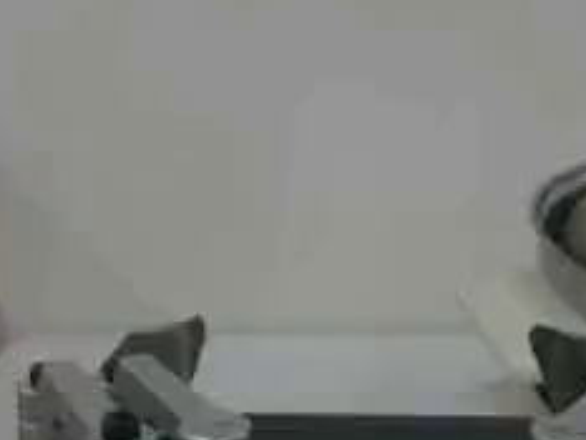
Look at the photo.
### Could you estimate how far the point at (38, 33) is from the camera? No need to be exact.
70 centimetres.

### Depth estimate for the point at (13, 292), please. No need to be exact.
78 centimetres.

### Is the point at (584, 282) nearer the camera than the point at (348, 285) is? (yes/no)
Yes.

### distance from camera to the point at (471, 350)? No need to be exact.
71 centimetres.

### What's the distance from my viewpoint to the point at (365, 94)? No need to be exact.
70 centimetres.

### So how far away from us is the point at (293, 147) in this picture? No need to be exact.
72 centimetres.

